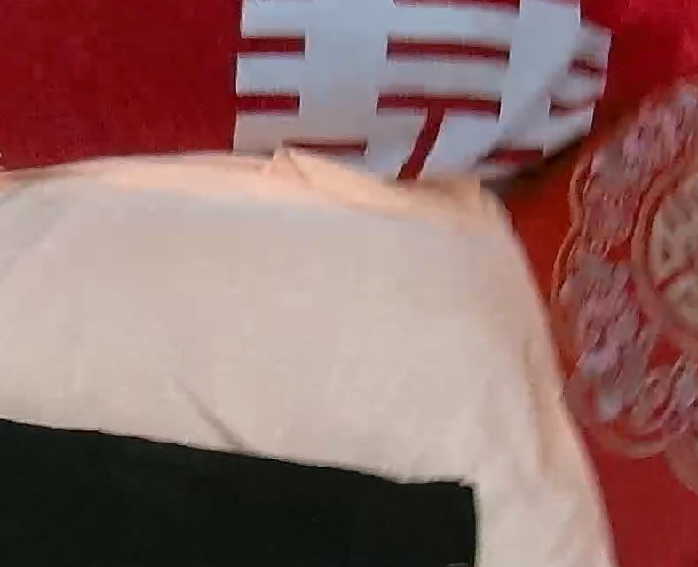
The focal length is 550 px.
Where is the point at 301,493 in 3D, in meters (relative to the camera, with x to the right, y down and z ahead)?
(-0.027, 0.129, 0.321)

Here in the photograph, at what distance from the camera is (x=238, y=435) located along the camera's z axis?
34.8 centimetres

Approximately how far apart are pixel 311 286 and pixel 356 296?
37mm

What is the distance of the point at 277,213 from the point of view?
1.566 feet

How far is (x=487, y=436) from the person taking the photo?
1.273 ft

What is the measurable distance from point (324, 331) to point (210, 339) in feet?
0.284

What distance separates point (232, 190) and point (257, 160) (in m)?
0.040

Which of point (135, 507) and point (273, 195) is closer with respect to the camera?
point (135, 507)

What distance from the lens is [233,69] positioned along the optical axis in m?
0.428

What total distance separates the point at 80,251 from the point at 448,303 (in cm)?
31.0

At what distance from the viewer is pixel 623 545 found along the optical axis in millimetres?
344

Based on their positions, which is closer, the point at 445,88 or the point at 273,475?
the point at 273,475

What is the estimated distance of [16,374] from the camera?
34.5 centimetres

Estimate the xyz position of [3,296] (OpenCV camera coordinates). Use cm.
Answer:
(-27.6, 0.0, 38.2)

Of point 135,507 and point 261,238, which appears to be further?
point 261,238

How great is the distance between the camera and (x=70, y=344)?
1.206ft

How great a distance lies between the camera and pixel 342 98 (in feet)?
1.510

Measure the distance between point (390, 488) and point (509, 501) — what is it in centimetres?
9.8

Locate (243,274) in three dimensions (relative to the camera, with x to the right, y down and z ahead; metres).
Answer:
(-0.083, -0.008, 0.432)

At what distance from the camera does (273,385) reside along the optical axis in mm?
378

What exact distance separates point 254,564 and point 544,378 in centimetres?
27.6
